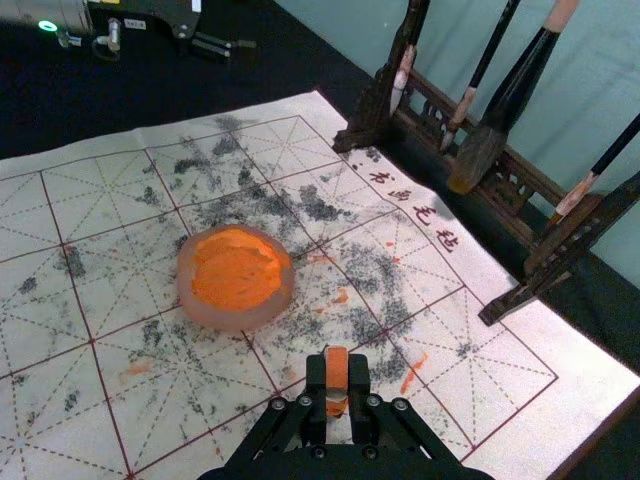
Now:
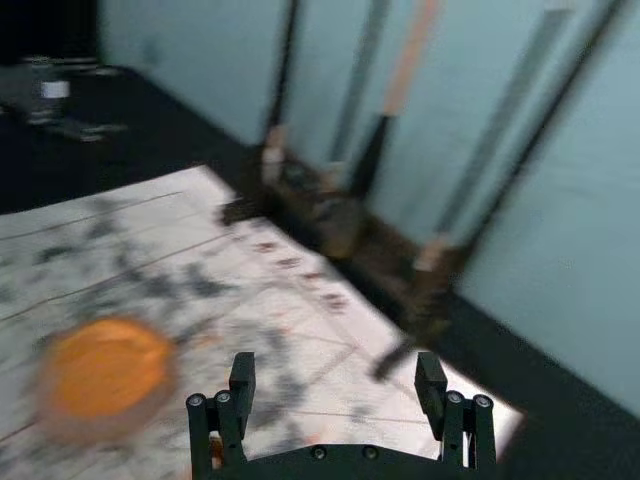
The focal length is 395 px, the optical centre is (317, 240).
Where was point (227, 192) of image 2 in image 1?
[342, 119]
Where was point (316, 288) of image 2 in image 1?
[428, 223]
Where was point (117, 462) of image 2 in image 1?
[243, 350]
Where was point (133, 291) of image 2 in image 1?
[256, 206]
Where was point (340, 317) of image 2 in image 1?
[451, 254]
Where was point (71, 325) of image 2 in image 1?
[205, 229]
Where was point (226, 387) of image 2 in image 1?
[337, 303]
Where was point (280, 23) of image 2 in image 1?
out of view
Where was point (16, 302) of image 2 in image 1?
[160, 204]
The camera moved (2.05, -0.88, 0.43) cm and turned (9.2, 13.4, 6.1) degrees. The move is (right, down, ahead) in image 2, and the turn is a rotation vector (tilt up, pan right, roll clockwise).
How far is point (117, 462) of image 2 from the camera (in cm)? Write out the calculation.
Same point in image 1: (243, 350)
Lens distortion: small
Without the rotation = (243, 350) rotated by (-9.2, -13.4, -6.1) degrees = (151, 448)
Disparity in x = 151 - 117 = 34 px
Pixels from centre = 151 - 317 = -166 px
Depth = (focal length · move right - pixels from centre · move ahead) / disparity = (395 · 2.05 - (-166) · 0.43) / 34 = (809.75 - (-71.38)) / 34 = 881.13 / 34 = 25.9 cm
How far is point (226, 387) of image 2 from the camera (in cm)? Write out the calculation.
Same point in image 1: (337, 303)
Lens distortion: small
Without the rotation = (337, 303) rotated by (-9.2, -13.4, -6.1) degrees = (253, 374)
Disparity in x = 253 - 226 = 27 px
Pixels from centre = 253 - 317 = -64 px
Depth = (focal length · move right - pixels from centre · move ahead) / disparity = (395 · 2.05 - (-64) · 0.43) / 27 = (809.75 - (-27.52)) / 27 = 837.27 / 27 = 31.0 cm
